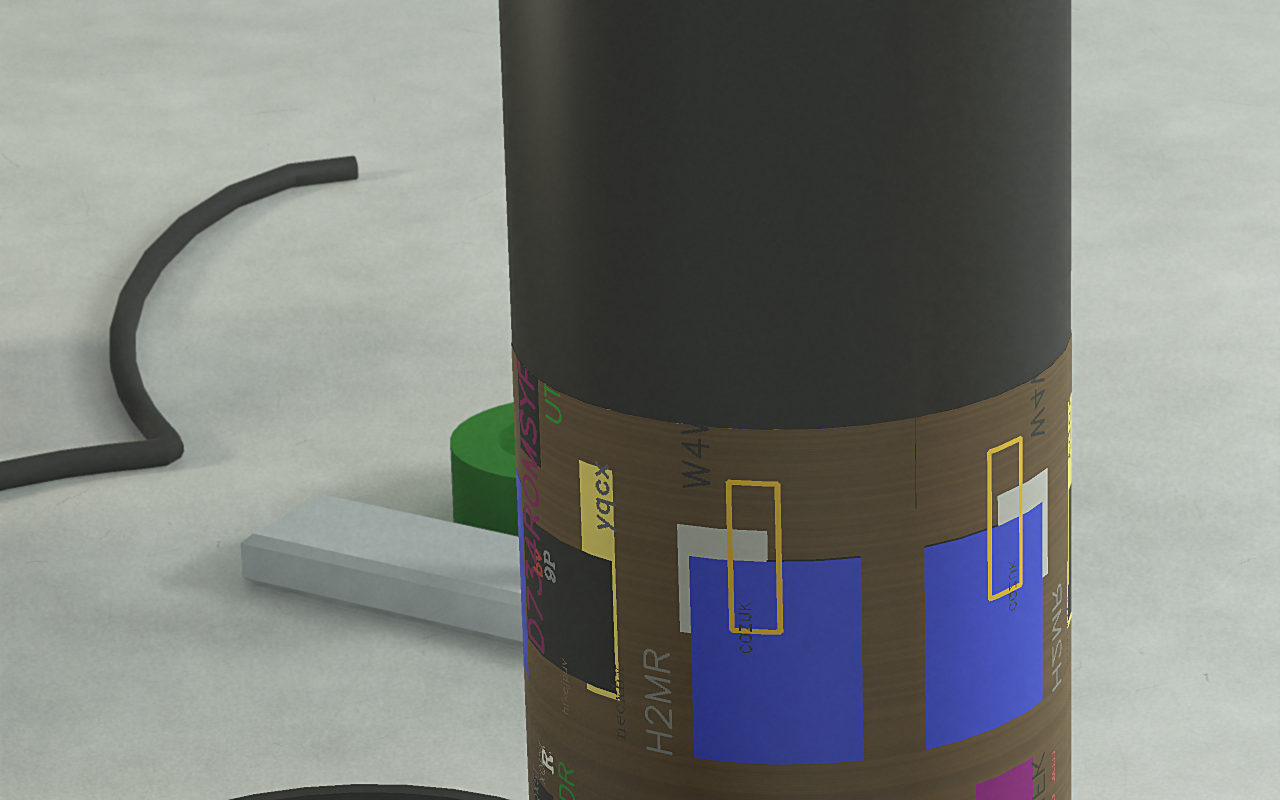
Prompt: How far does pixel (x=40, y=221) lie from the point of view of this shot, in feet? A rough figure will do. Return JSON.
Response: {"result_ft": 5}

Prompt: Please report the distance between the lens and pixel (x=498, y=82). I need it in feet. A rough figure will do. Return JSON.
Response: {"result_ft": 5}

Prompt: What's the distance from my viewpoint to pixel (x=503, y=415), in feet? A rough figure will do. Return JSON.
Response: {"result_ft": 4}

Prompt: How far away from the viewer does pixel (x=26, y=287) sit, in feet? A rough figure will do. Return JSON.
Response: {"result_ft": 4}

